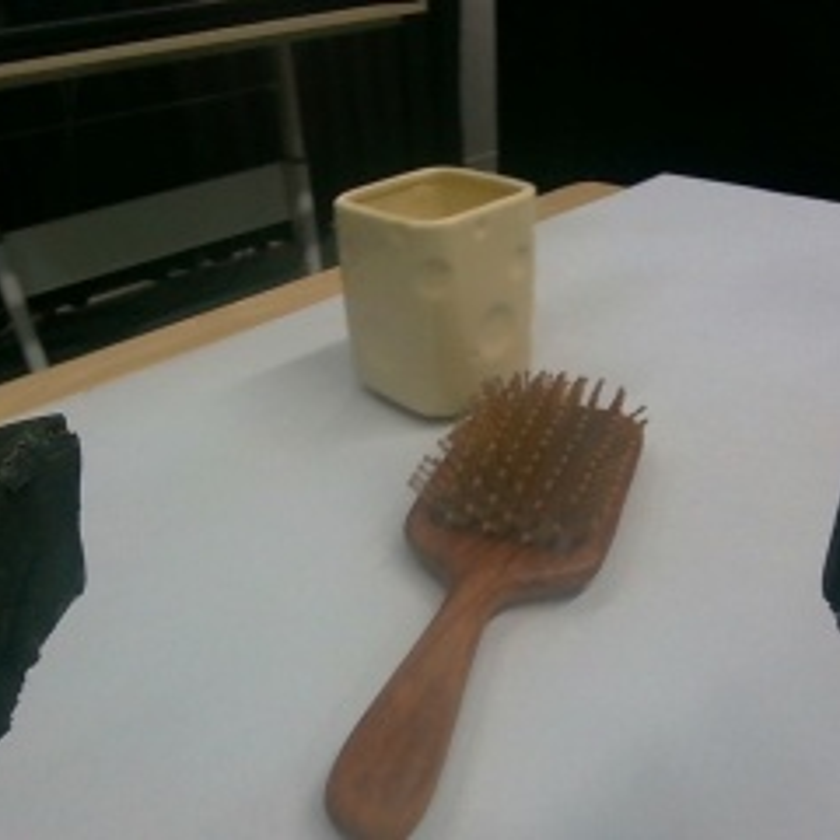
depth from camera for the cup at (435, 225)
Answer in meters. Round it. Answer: 0.35 m, roughly.
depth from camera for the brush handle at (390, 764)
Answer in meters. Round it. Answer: 0.22 m, roughly.
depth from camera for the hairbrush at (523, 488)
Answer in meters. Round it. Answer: 0.31 m, roughly.
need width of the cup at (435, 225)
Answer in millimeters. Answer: Looks like 98 mm.
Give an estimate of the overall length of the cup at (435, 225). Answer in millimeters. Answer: 141 mm, roughly.
